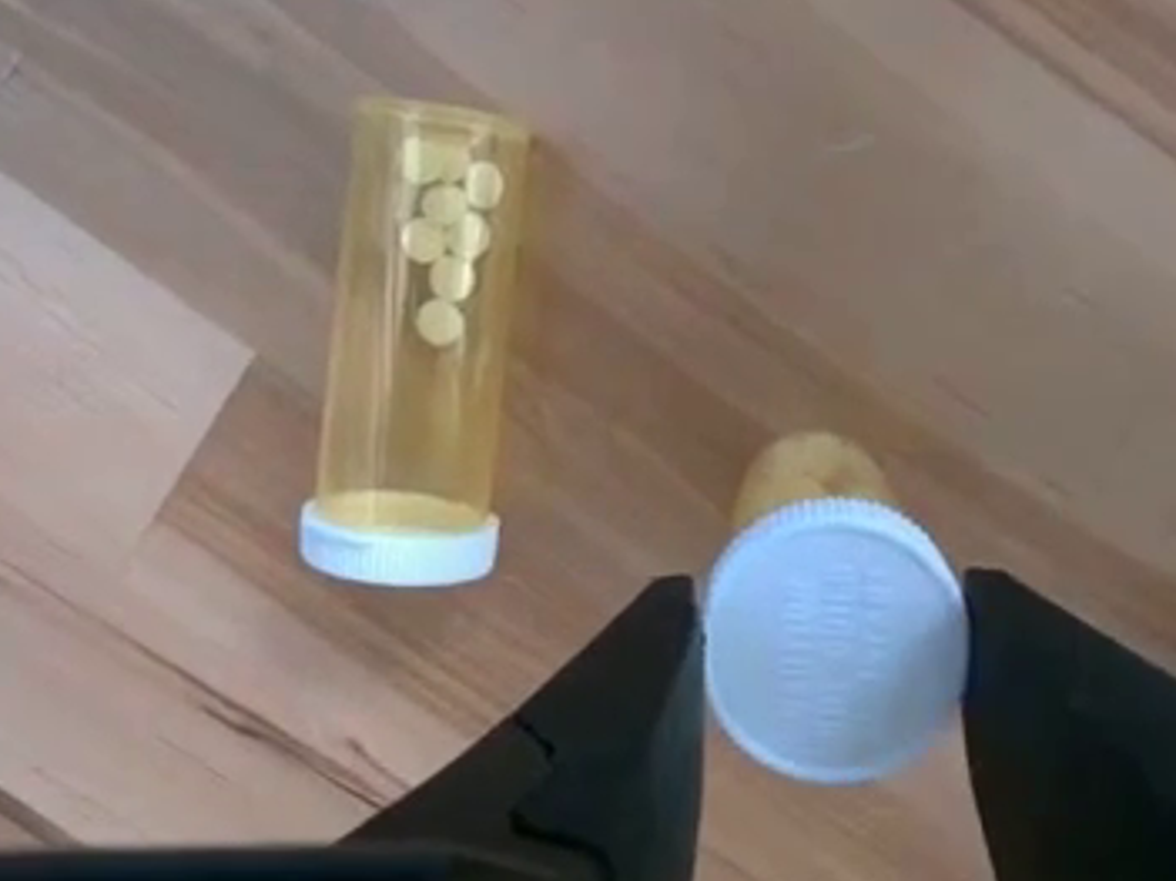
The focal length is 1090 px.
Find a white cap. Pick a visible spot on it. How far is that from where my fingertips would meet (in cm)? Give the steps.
Where the fingertips would meet: pixel (842, 618), depth ≈ 10.9 cm
White cap: pixel (835, 604), depth ≈ 9.8 cm
Ahead = object depth - fingertip depth = 9.8 - 10.9 = -1.1 cm
Right of the fingertips ≈ -0.2 cm
Down from the fingertips ≈ -0.3 cm
Straight-line distance = √(ahead² + right² + down²) = √((-1.1)² + (-0.2)² + (-0.3)²) = 1.2 cm
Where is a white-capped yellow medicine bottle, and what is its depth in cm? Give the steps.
Location: (397, 530)
Edge pixels: (392, 586), (456, 108)
Span in the image = √((456 - 392)² + (586 - 108)²) = 482 px
Real span ≈ 6.9 cm
Distance from the camera = focal length × real span / span in the image = 1090 × 6.9 / 482 = 15.6 cm
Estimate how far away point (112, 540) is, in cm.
17.3
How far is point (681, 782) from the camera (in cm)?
8.5
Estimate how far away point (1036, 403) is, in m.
0.161
